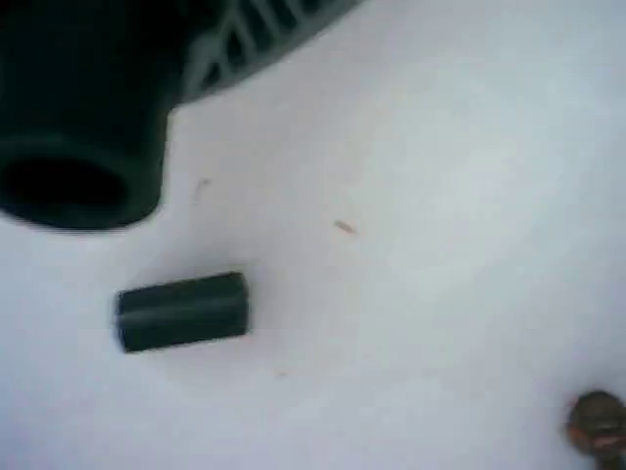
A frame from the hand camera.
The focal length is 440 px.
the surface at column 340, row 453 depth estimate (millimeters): 216
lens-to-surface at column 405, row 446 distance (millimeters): 220
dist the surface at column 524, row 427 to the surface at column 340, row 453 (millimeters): 98
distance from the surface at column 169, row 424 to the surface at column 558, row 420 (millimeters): 200
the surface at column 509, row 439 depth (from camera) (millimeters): 228
